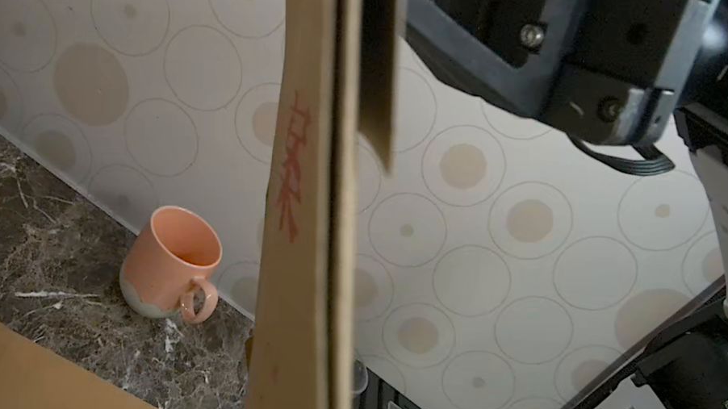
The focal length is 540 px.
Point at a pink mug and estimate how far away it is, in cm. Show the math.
Pixel: (152, 258)
Endpoints: (126, 257), (215, 268)
Size in the image = √((215 - 126)² + (268 - 257)²) = 90 px
Real size ≈ 10.2 cm
Depth = focal length × real size / size in the image = 540 × 10.2 / 90 = 61.2 cm
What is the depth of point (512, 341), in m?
0.766
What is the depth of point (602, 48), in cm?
17.7
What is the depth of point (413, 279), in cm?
75.6
